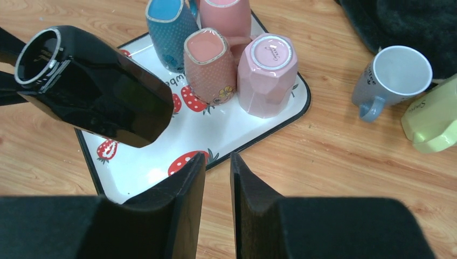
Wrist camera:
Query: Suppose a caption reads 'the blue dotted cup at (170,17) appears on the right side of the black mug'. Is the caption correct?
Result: yes
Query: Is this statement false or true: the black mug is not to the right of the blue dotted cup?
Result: true
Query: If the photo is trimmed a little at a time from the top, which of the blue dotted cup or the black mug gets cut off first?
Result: the blue dotted cup
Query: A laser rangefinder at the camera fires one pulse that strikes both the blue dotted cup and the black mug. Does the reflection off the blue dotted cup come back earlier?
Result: no
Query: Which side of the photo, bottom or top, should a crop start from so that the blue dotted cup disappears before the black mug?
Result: top
